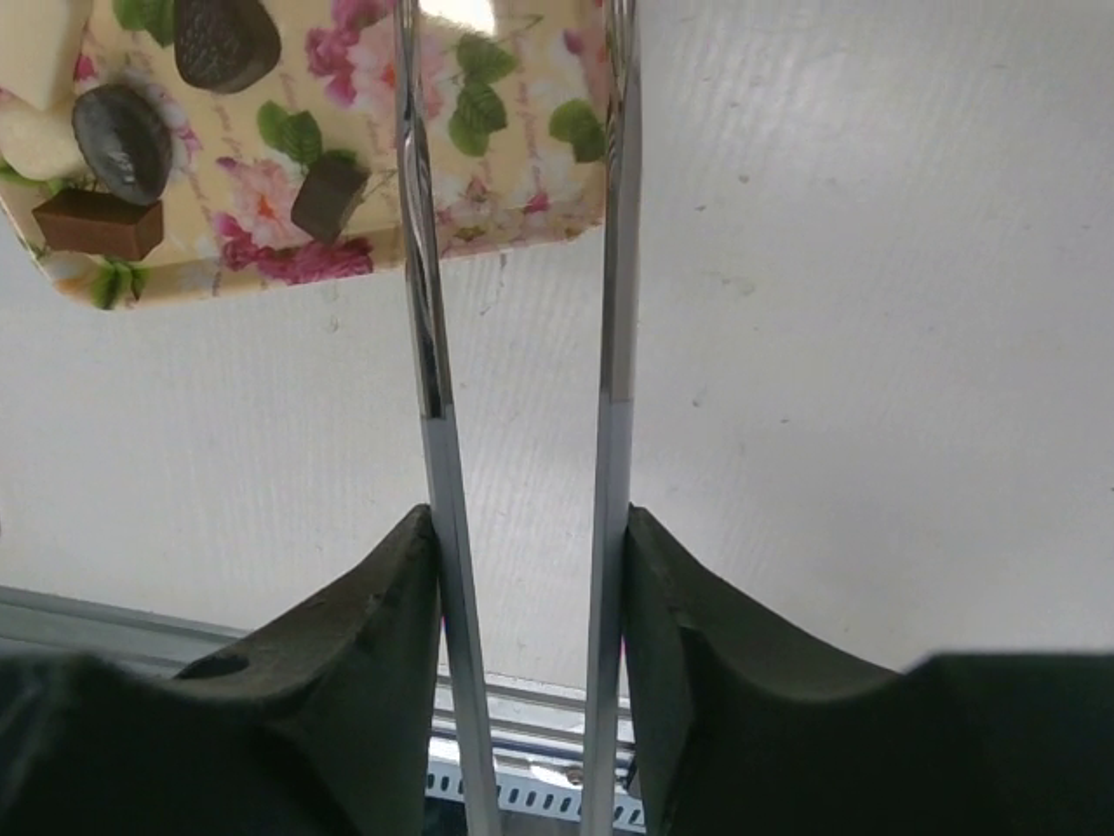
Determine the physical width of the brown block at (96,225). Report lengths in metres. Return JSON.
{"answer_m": 0.021}
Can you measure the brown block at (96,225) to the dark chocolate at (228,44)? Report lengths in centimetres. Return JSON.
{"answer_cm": 7.9}
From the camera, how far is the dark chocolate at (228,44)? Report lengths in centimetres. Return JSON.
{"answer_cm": 22.0}
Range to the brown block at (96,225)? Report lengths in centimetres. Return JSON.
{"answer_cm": 25.0}
